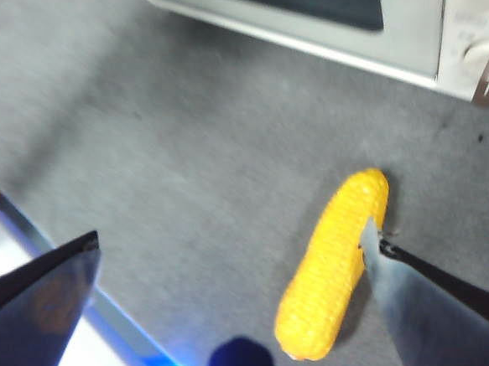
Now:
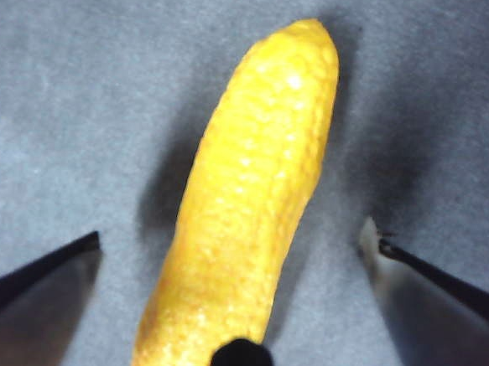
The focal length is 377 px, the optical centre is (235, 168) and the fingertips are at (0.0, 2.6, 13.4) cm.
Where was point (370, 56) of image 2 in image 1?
[407, 188]
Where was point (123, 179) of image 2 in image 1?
[279, 236]
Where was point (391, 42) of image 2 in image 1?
[418, 182]
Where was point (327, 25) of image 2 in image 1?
[385, 172]
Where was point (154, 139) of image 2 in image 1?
[297, 216]
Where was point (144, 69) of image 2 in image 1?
[296, 185]
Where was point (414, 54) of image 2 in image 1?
[430, 188]
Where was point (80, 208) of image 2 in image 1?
[255, 248]
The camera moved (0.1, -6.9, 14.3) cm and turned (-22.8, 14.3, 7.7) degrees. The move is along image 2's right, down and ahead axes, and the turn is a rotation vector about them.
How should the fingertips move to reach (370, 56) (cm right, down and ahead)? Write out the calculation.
Match in image 1: (407, 188)
Lens distortion: small
Corrected for the turn = (407, 188) rotated by (22.8, -14.3, -7.7) degrees = (301, 19)
Parallax in x = 301 - 370 = -69 px
Pixels from centre = 301 - 235 = 66 px
Depth = (focal length · move right - pixels from centre · move ahead) / parallax = (377 · 0.1 - 66 · 14.3) / (-69) = (37.7 - 943.8) / (-69) = -906.1 / (-69) = 13.1 cm
Right of the camera = (x - centre x) · depth / focal length = (370 - 235) · 13.1 / 377 = 4.7 cm
Down from the camera = (y - centre y) · depth / focal length = (56 - 168) · 13.1 / 377 = -3.9 cm
From the fingertips = (right, down, depth) - fingertips = (4.7, -3.9, 13.1) - (0.0, 2.6, 13.4) = (4.7, -6.5, -0.3) cm
Between the fingers? no
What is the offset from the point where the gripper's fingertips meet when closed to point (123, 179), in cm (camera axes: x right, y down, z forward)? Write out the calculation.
Match in image 1: (279, 236)
Lens distortion: small
Corrected for the turn = (279, 236) rotated by (22.8, -14.3, -7.7) degrees = (182, 83)
Parallax in y = 83 - 179 = -96 px
Pixels from centre = 83 - 168 = -85 px
Depth = (focal length · move down - pixels from centre · move ahead) / parallax = (377 · (-6.9) - (-85) · 14.3) / (-96) = (-2601.3 - (-1215.5)) / (-96) = -1385.8 / (-96) = 14.4 cm
Right of the camera = (x - centre x) · depth / focal length = (123 - 235) · 14.4 / 377 = -4.3 cm
Down from the camera = (y - centre y) · depth / focal length = (179 - 168) · 14.4 / 377 = 0.4 cm
From the fingertips = (right, down, depth) - fingertips = (-4.3, 0.4, 14.4) - (0.0, 2.6, 13.4) = (-4.3, -2.2, 1.0) cm
Between the fingers? no
